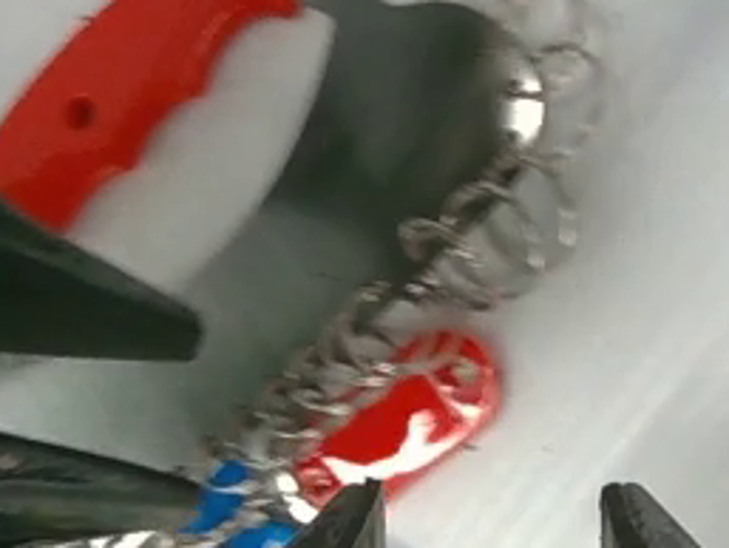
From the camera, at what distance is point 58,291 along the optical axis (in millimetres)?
178

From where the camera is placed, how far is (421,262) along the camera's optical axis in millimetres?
220

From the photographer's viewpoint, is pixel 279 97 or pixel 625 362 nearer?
pixel 625 362

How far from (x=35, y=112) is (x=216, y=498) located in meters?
0.090

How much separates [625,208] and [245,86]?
0.269ft

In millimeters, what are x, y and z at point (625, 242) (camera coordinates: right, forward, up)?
(49, 206, 6)

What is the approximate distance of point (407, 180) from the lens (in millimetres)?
221

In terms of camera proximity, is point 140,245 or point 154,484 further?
point 140,245

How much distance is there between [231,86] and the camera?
23.6 cm

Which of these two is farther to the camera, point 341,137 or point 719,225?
point 341,137

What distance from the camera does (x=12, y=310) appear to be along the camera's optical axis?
181 millimetres

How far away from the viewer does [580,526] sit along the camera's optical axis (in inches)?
8.26

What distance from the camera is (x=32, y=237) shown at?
172 mm

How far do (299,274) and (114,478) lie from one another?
0.231ft

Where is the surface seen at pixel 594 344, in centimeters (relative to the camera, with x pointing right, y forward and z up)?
(4.4, 20.8, -1.4)

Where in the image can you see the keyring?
(409, 92)

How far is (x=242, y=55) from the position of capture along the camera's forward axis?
23.5cm

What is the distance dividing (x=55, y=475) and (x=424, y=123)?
99 mm
